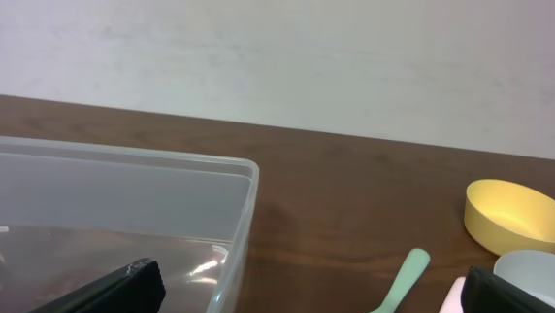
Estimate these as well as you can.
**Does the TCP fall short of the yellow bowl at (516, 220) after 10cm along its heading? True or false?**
True.

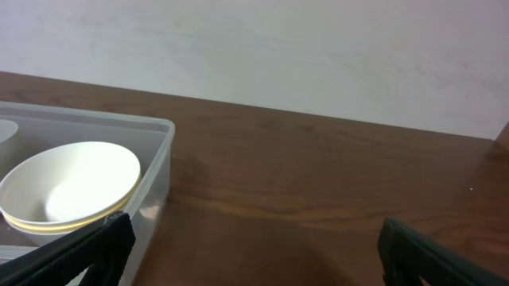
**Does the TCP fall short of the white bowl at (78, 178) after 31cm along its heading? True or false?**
False.

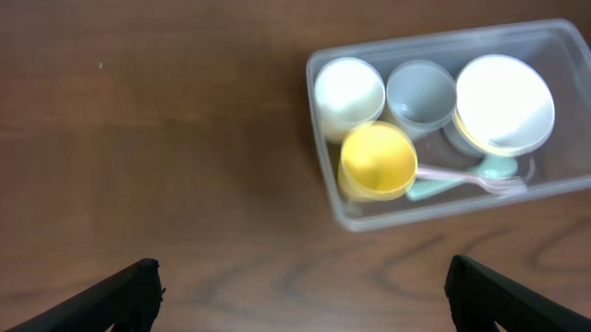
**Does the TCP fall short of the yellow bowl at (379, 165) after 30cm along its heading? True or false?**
False.

